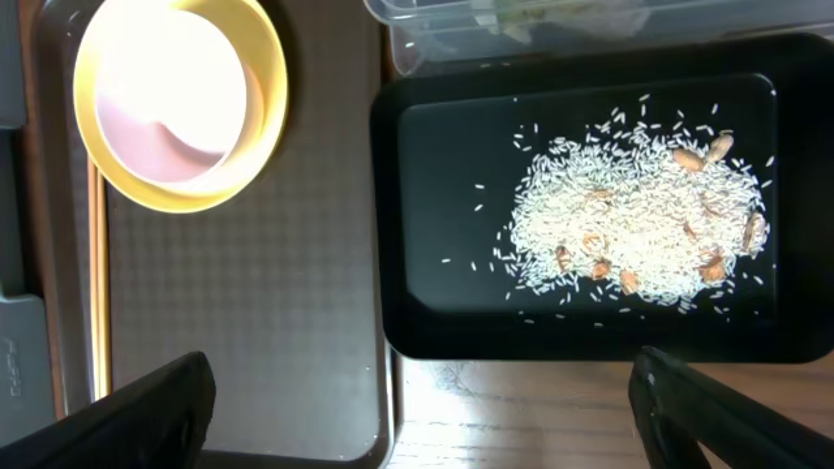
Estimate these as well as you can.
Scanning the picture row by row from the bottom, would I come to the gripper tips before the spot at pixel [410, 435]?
no

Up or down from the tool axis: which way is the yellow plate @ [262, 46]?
up

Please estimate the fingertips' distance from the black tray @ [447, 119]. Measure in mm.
242

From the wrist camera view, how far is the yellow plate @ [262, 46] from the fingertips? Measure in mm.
301

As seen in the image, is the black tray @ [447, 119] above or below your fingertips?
above

